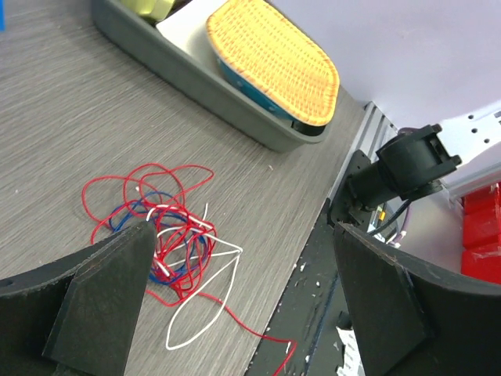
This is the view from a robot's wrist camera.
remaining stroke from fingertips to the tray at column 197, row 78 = 24.2 cm
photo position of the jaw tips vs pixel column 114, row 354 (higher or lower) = Higher
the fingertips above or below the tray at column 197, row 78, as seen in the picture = Below
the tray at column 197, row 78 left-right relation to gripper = Left
